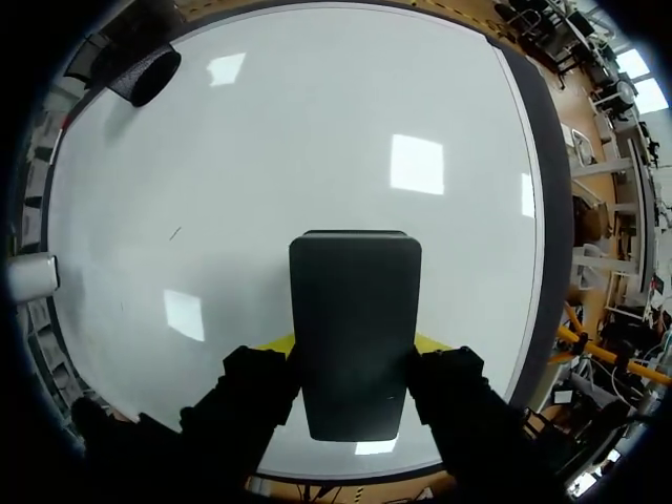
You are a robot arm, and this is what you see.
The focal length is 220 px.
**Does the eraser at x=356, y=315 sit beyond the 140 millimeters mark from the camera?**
No.

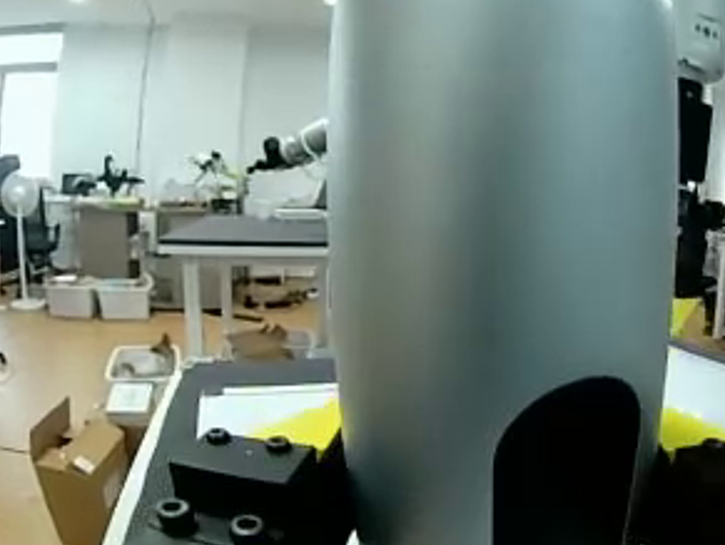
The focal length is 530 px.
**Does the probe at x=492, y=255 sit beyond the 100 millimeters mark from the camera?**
No.

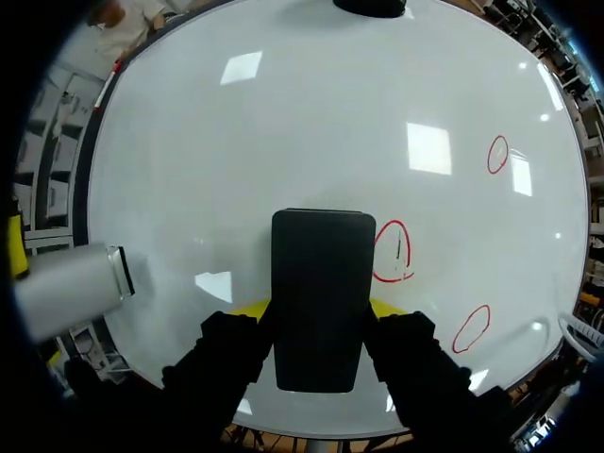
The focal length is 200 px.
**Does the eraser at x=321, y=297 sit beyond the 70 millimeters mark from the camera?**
Yes.

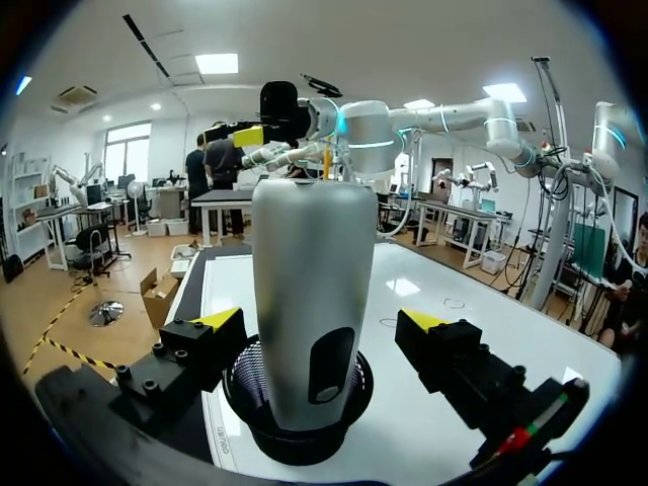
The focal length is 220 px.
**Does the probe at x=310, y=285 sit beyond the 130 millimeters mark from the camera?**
No.

